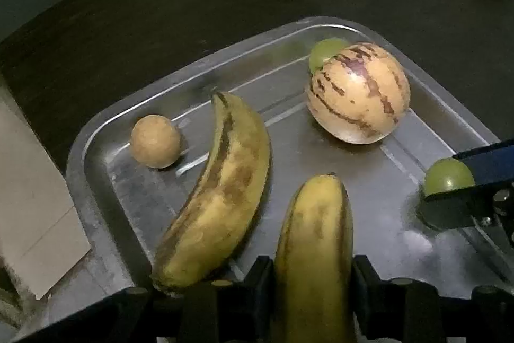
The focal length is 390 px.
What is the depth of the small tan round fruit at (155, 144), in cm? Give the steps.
Physical size: about 2.6 cm
Endpoints: (148, 167), (165, 117)
Size in pixels = sqrt((165 - 148)^2 + (167 - 117)^2) = 53 px
Distance from the camera = focal length * physical size / size in pixels = 390 * 2.6 / 53 = 19.1 cm
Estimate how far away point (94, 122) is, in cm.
19.5
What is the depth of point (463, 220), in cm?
16.9
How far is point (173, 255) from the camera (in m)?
0.146
